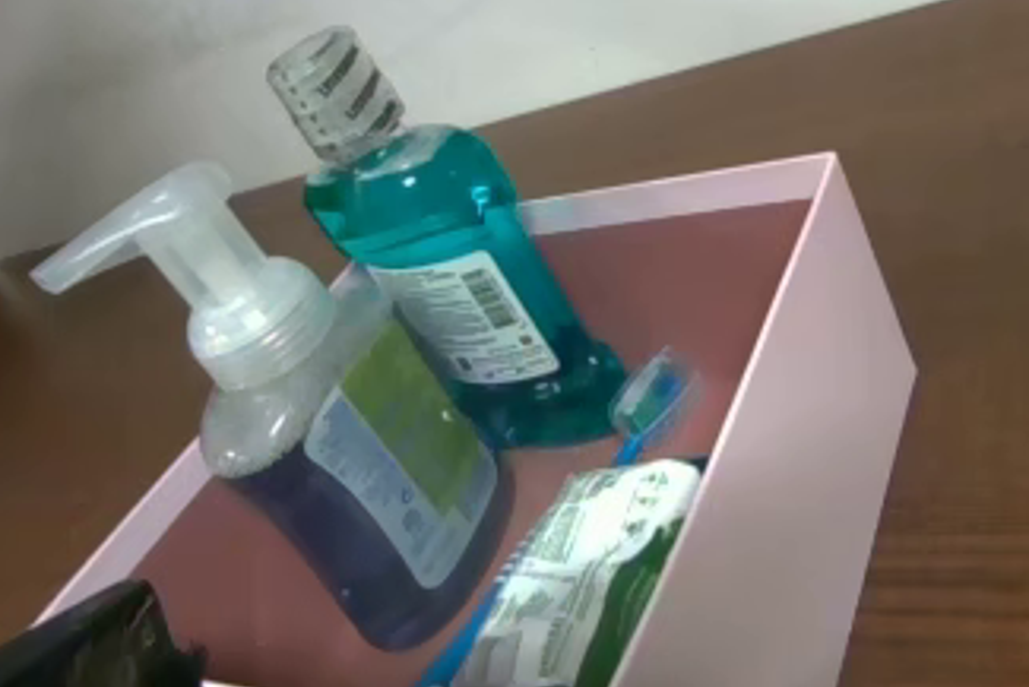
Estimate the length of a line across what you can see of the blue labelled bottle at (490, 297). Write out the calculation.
Actual size: about 17.6 cm
Opposite edges: (296, 45), (597, 436)
Size in the image = sqrt((597 - 296)^2 + (436 - 45)^2) = 493 px
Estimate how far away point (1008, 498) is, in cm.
30.1
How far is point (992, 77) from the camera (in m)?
0.505
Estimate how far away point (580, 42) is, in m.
0.683
